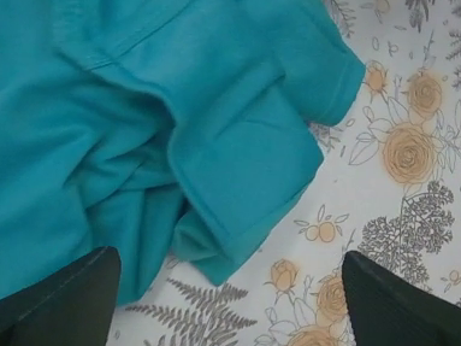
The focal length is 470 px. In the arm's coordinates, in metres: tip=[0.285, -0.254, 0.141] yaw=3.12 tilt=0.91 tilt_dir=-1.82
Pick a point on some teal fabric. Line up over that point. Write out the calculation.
Teal fabric: pixel (74, 89)
Where the gripper would land: (178, 237)
Error right in the image ≈ -0.049 m
Error up in the image ≈ 0.068 m
Image right, in the arm's axes = (cos(yaw), sin(yaw)) = (cos(3.12), sin(3.12)) = (-1.000, 0.022)
Image up, in the arm's axes = (-sin(yaw), cos(yaw)) = (-0.022, -1.000)
Move = error right · image right + error up · image up = -0.049 · (-1.000, 0.022) + 0.068 · (-0.022, -1.000) = (0.048, -0.069) m
Goal = tip + move = (0.285, -0.254) + (0.048, -0.069) = (0.333, -0.323) m
Length of the move = √(0.048² + (-0.069)²) = 0.084 m
Lined up to begin with (within 0.02 m)? 0.084 ≥ 0.02, so no
